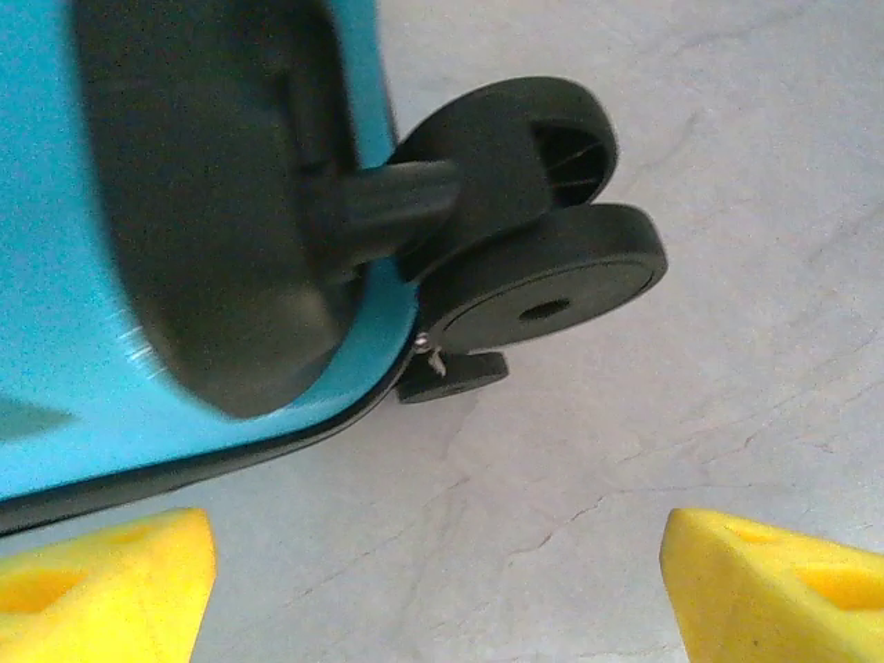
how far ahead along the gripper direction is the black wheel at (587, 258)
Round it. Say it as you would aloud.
three centimetres
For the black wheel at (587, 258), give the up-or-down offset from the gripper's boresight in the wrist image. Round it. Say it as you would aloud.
up: four centimetres
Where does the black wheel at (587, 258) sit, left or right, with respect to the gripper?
right
